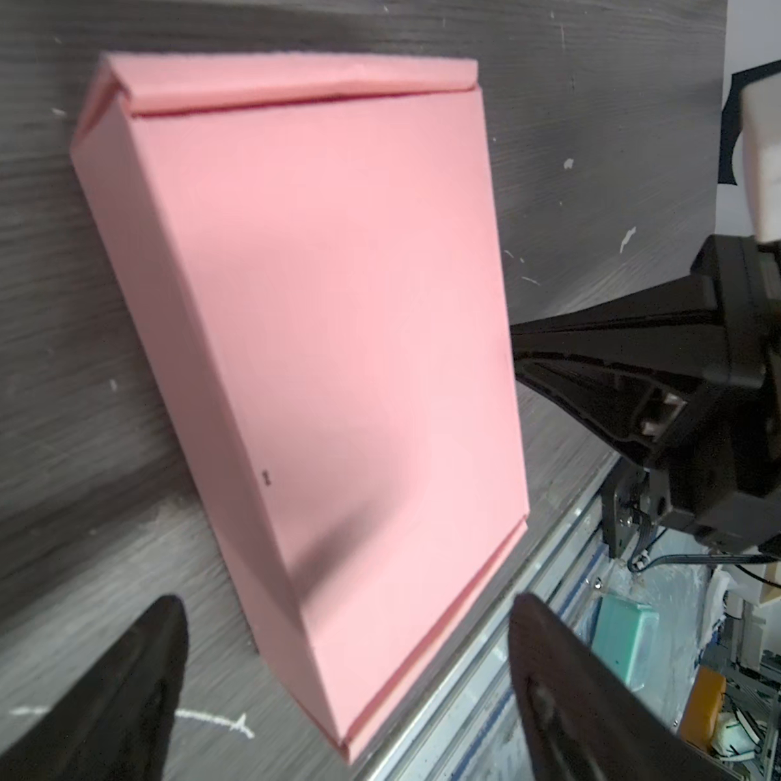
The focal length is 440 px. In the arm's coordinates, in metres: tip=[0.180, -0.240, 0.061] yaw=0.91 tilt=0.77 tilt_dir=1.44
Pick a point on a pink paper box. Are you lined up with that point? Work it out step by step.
Pink paper box: pixel (285, 180)
Where the gripper would land if lowered straight down: (307, 599)
Gap right in the image ≈ -0.005 m
Gap up in the image ≈ 0.088 m
Image right, in the arm's axes = (cos(yaw), sin(yaw)) = (cos(0.91), sin(0.91)) = (0.614, 0.790)
Image up, in the arm's axes = (-sin(yaw), cos(yaw)) = (-0.790, 0.614)
Move = gap right × image right + gap up × image up = -0.005 × (0.614, 0.790) + 0.088 × (-0.790, 0.614) = (-0.073, 0.050) m
Goal = tip + move = (0.180, -0.240) + (-0.073, 0.050) = (0.107, -0.190) m
Length of the move = √((-0.073)² + 0.050²) = 0.088 m
Lined up (within 0.02 m)? 0.088 ≥ 0.02, so no
